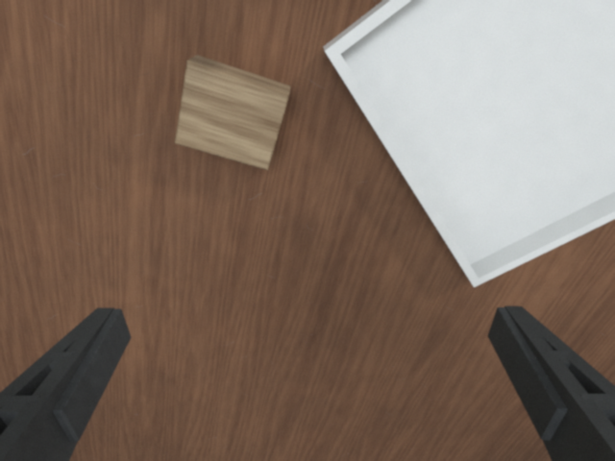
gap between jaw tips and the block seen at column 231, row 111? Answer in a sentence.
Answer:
The block seen at column 231, row 111 is 167 mm away.
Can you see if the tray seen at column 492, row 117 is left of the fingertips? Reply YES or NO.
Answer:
NO
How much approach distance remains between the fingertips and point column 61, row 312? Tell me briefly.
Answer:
182 mm forward.
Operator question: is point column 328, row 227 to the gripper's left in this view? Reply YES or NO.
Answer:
NO
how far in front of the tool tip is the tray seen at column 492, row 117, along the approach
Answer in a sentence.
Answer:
I'd say 184 mm.
